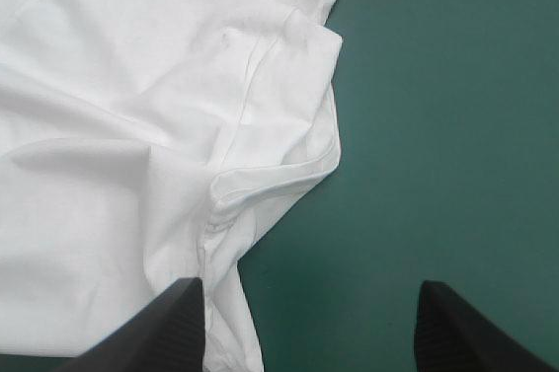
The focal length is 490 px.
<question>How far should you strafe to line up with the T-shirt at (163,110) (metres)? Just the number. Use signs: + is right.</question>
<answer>-0.093</answer>
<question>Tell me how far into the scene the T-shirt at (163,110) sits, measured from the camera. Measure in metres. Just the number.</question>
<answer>0.314</answer>
